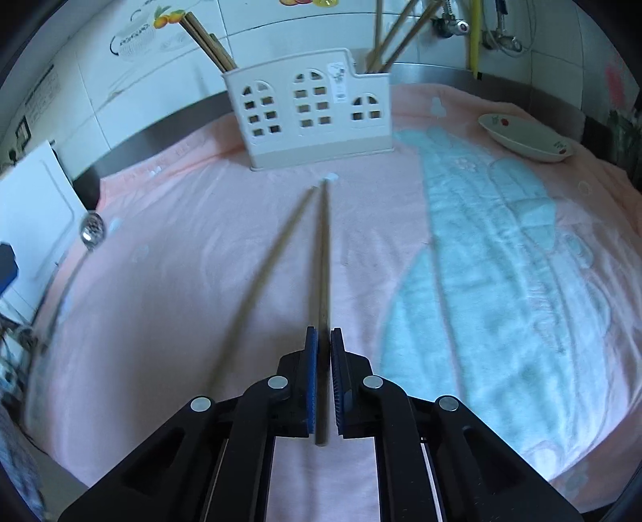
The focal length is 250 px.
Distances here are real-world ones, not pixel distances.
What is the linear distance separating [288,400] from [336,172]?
9.76 inches

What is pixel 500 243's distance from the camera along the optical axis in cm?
15.9

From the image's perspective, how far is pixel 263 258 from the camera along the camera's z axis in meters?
0.190

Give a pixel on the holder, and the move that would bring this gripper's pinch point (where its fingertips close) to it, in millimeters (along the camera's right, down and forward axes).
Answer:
[309, 116], offset (-14, -220, 117)

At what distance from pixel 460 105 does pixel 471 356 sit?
45.5cm

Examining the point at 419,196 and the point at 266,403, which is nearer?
the point at 266,403

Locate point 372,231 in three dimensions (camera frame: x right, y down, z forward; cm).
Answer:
(4.2, -3.3, 19.0)

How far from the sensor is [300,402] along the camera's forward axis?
0.068 meters

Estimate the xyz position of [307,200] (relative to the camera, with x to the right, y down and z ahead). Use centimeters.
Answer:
(-1.2, -7.1, 23.3)

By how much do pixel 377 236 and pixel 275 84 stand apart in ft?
0.678

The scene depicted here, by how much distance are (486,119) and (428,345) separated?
17.37 inches

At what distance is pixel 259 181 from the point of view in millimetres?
279

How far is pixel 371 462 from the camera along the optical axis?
0.090m

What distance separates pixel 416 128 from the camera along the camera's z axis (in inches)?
13.50

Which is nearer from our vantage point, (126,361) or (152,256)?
(126,361)

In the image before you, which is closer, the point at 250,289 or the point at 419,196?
the point at 250,289

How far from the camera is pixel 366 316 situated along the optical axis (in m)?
0.144

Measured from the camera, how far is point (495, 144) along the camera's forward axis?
0.923 feet
